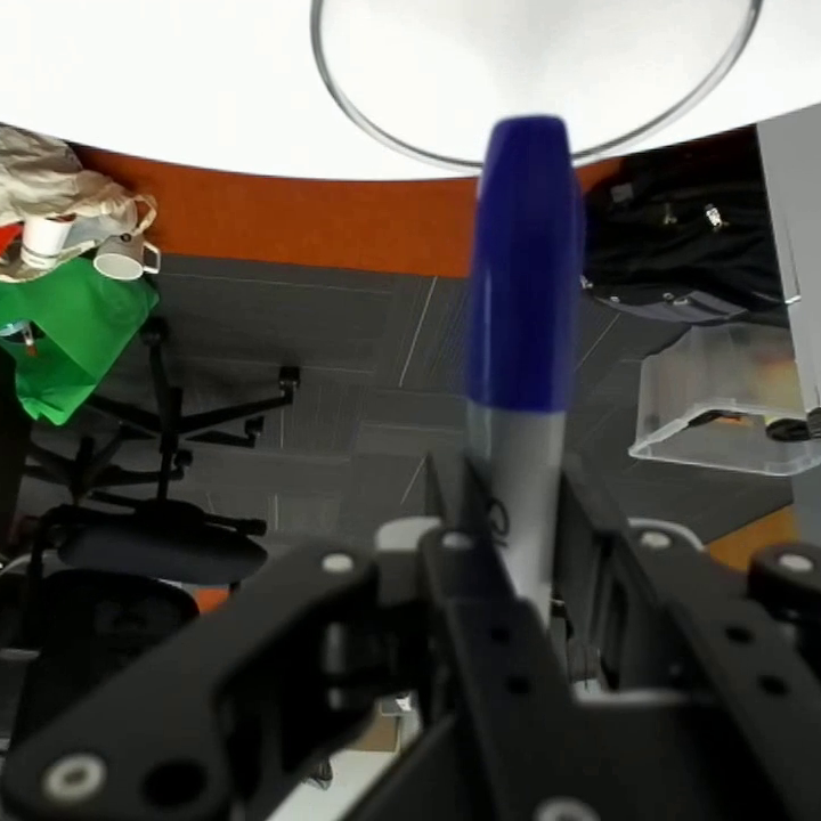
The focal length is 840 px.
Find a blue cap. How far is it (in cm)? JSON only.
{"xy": [530, 209], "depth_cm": 13.3}
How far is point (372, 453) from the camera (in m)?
3.047
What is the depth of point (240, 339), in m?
2.200
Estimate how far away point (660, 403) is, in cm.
212.5
